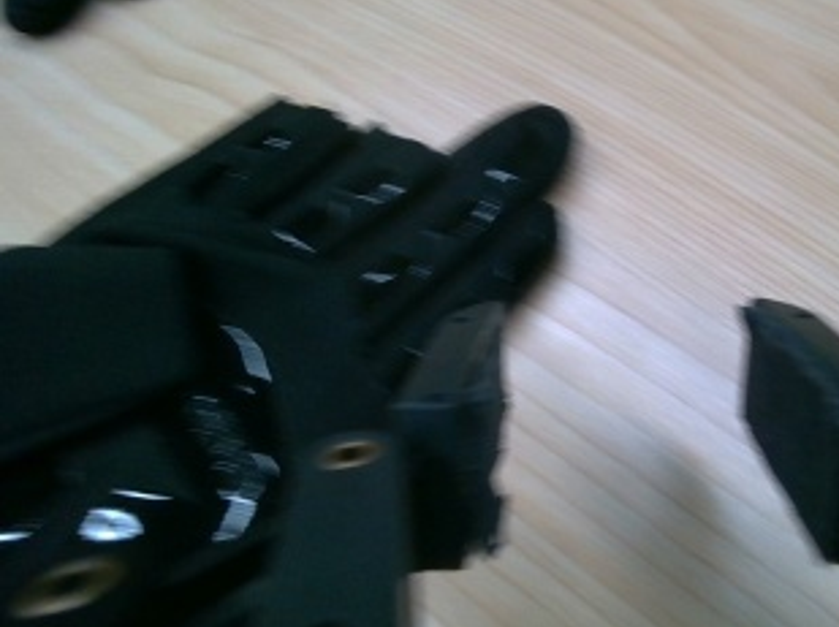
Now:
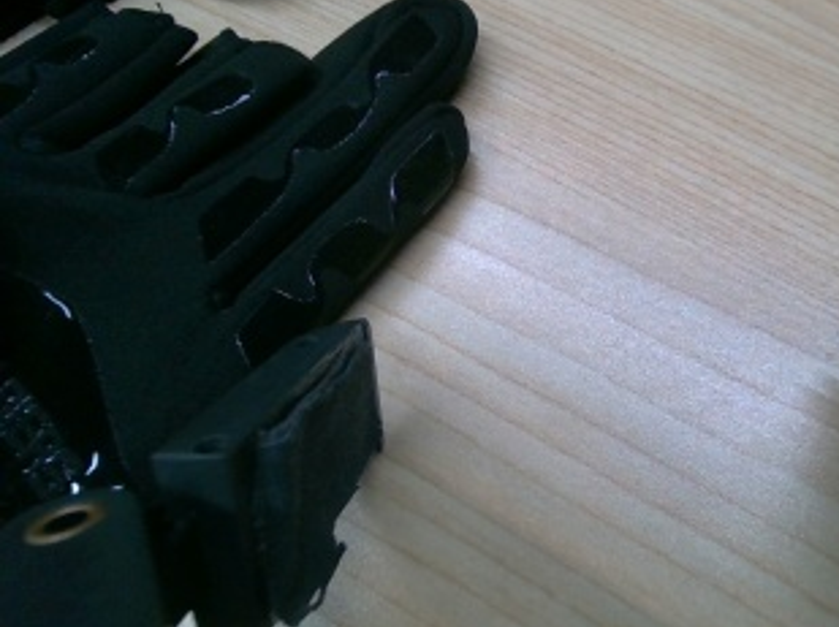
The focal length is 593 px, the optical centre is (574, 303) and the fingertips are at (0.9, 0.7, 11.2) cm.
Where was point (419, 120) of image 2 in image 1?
[524, 215]
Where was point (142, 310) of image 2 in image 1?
[311, 354]
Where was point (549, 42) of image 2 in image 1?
[637, 151]
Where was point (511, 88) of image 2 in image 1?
[602, 189]
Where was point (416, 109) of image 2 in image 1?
[522, 205]
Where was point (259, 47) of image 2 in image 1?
[407, 144]
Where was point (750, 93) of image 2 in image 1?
[801, 210]
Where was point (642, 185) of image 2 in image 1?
[703, 284]
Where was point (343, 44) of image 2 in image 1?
[469, 148]
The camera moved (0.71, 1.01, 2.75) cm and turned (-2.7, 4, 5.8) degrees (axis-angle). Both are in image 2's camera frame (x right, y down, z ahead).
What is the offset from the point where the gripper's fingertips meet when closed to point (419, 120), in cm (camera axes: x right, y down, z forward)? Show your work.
Same point in image 1: (524, 215)
Lens distortion: small
Corrected for the turn = (524, 215) rotated by (2.7, -4, -5.8) degrees = (471, 193)
Parallax in y = 193 - 120 = 73 px
Pixels from centre = 193 - 303 = -110 px
Depth = (focal length × move down - pixels from centre × move ahead) / parallax = (593 × 1.01 - (-110) × 2.75) / 73 = (598.93 - (-302.5)) / 73 = 901.43 / 73 = 12.3 cm
Right of the camera = (x - centre x) × depth / focal length = (419 - 574) × 12.3 / 593 = -3.2 cm
Down from the camera = (y - centre y) × depth / focal length = (120 - 303) × 12.3 / 593 = -3.8 cm
Offset = (right, down, depth) - fingertips = (-3.2, -3.8, 12.3) - (0.9, 0.7, 11.2) = (-4.1, -4.5, 1.1) cm
Between the fingers? no
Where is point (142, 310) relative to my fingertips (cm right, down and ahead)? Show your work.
Same point in image 1: (311, 354)
Lens distortion: small
Corrected for the turn = (311, 354) rotated by (2.7, -4, -5.8) degrees = (266, 356)
Parallax in x = 266 - 142 = 124 px
Pixels from centre = 266 - 574 = -308 px
Depth = (focal length × move right - pixels from centre × move ahead) / parallax = (593 × 0.71 - (-308) × 2.75) / 124 = (421.03 - (-847)) / 124 = 1268.03 / 124 = 10.2 cm
Right of the camera = (x - centre x) × depth / focal length = (142 - 574) × 10.2 / 593 = -7.4 cm
Down from the camera = (y - centre y) × depth / focal length = (310 - 303) × 10.2 / 593 = 0.1 cm
Offset = (right, down, depth) - fingertips = (-7.4, 0.1, 10.2) - (0.9, 0.7, 11.2) = (-8.3, -0.6, -1.0) cm
Between the fingers? no
